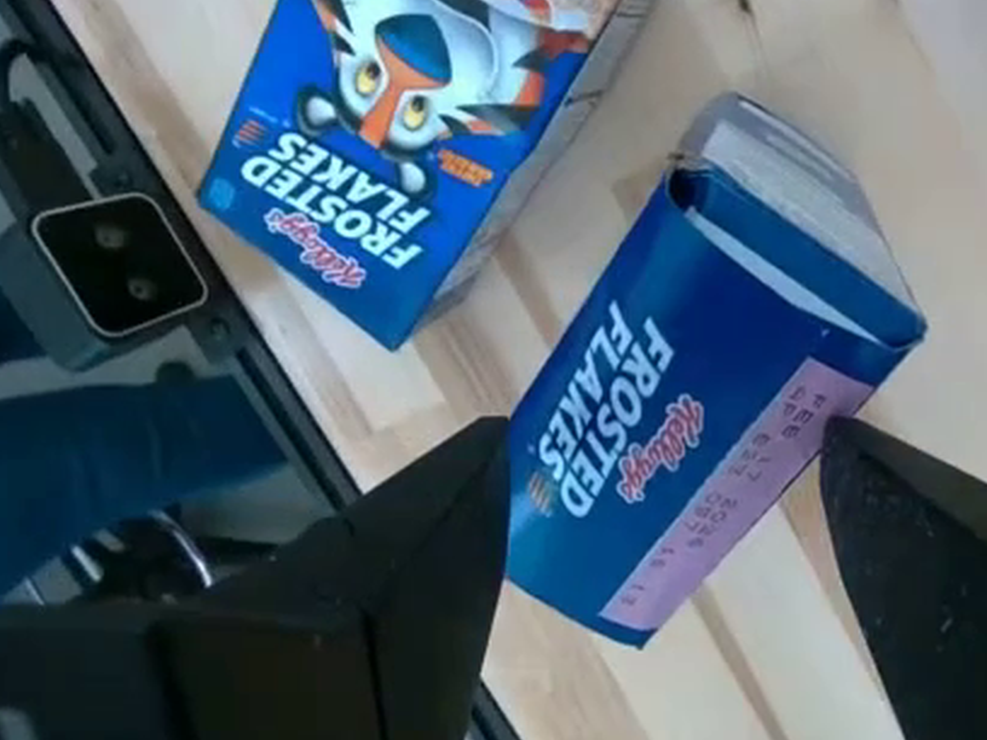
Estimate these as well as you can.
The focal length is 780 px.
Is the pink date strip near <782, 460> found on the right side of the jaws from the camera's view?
yes

